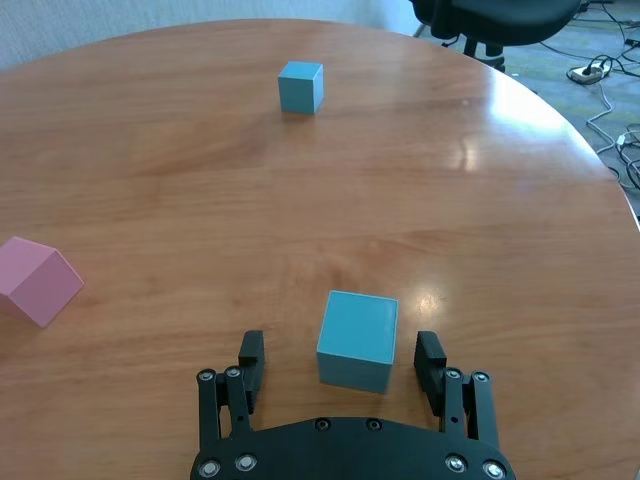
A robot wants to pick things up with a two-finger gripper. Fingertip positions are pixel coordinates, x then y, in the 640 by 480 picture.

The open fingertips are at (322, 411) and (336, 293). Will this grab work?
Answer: Yes

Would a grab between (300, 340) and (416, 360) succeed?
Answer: Yes

